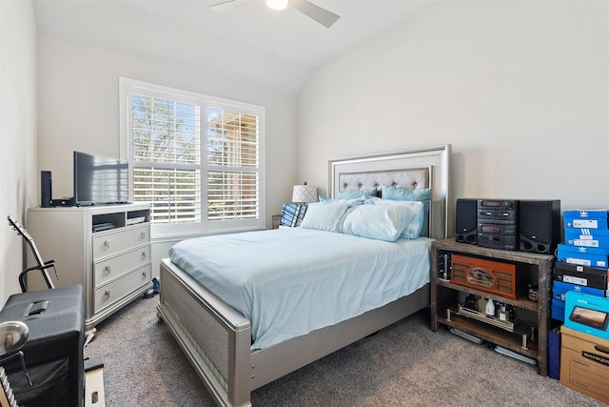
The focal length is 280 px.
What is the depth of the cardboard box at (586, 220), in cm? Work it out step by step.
Opposite edges: (563, 219), (608, 219)
True size ≈ 27.2 cm
Apparent size = 608 - 563 = 45 px
Distance from the camera = focal length * true size / apparent size = 280 * 27.2 / 45 = 169.2 cm
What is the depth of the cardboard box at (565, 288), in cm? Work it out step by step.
Opposite edges: (551, 298), (605, 298)
True size ≈ 33.4 cm
Apparent size = 605 - 551 = 54 px
Distance from the camera = focal length * true size / apparent size = 280 * 33.4 / 54 = 173.2 cm
